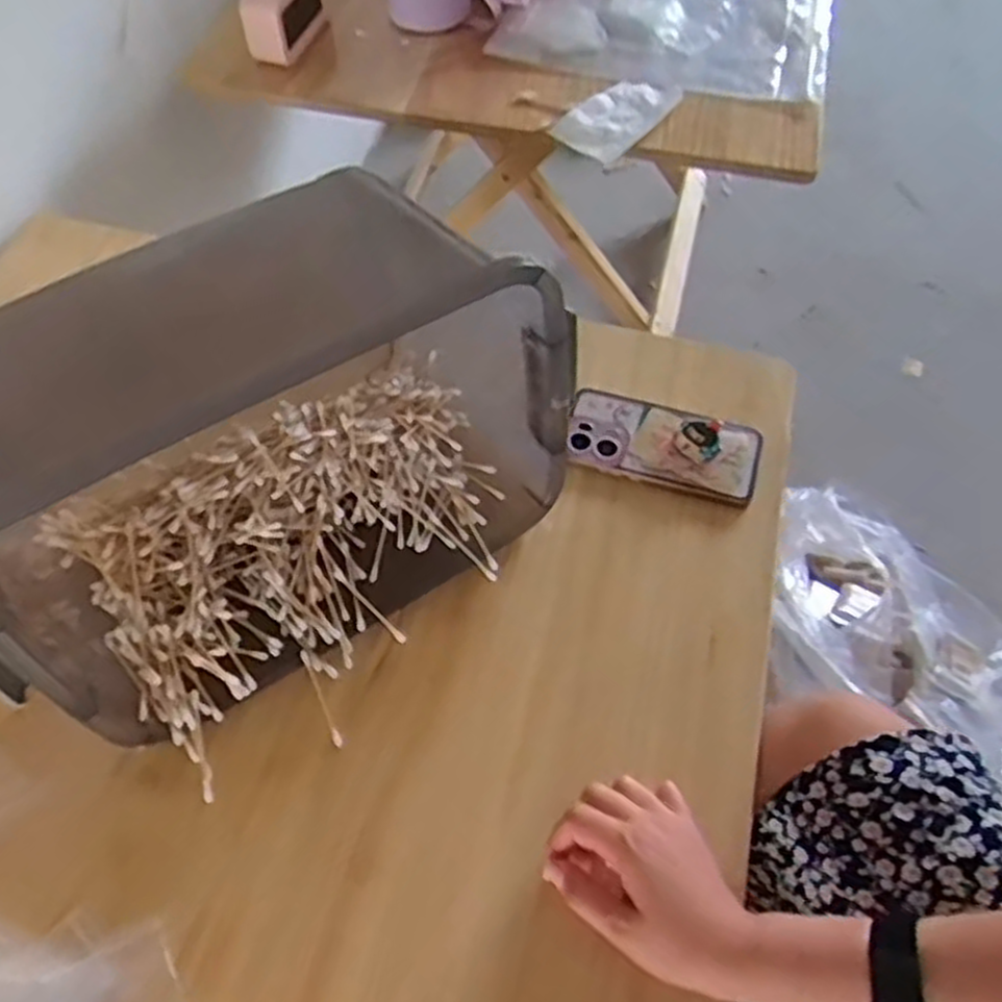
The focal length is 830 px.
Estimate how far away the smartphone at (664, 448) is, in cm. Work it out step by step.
Edge pixels: (569, 422), (758, 469)
Real size parallel to the image plane ≈ 16.3 cm
Size in the image = √((758 − 569)² + (469 − 422)²) = 195 px
Depth = focal length × real size ÷ size in the image = 830 × 16.3 ÷ 195 = 69.4 cm
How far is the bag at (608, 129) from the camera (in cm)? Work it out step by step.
Edge pixels: (549, 133), (682, 94)
Real size parallel to the image plane ≈ 16.1 cm
Size in the image = √((682 − 549)² + (133 − 94)²) = 139 px
Depth = focal length × real size ÷ size in the image = 830 × 16.1 ÷ 139 = 96.1 cm
